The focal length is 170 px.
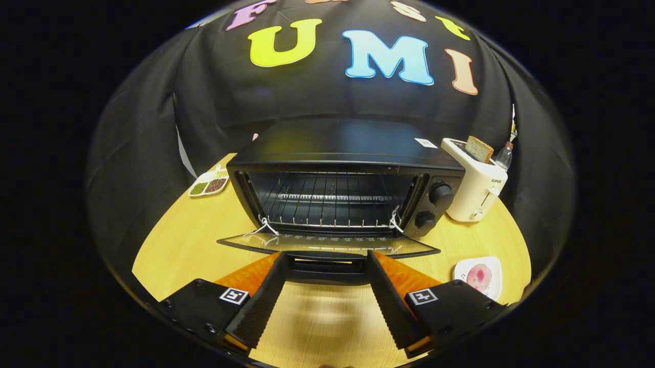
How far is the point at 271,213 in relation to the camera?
29.5 centimetres

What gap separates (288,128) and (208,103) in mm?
602

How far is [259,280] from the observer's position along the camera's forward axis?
3.30 inches

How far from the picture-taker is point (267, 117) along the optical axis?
565 millimetres

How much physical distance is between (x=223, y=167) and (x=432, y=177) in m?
0.62

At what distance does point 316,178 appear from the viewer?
419 millimetres

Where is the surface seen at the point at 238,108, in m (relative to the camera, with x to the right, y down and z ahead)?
(-0.392, -0.375, 0.527)

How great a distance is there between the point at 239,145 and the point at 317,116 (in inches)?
14.77

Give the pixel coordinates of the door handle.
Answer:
(328, 264)

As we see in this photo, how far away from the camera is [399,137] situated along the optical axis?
25.1cm

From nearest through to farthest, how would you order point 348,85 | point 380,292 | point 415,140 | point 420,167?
point 380,292 < point 420,167 < point 415,140 < point 348,85

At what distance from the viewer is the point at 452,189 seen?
19.8 cm

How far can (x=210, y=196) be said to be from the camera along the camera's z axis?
1.244 feet

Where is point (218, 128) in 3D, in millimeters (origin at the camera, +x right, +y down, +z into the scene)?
(-515, -306, 568)

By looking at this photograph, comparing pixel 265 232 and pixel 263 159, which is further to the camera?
pixel 265 232

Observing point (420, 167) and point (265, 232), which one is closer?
point (420, 167)

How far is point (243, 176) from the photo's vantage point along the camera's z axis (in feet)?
0.66

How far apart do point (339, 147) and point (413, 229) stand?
203mm
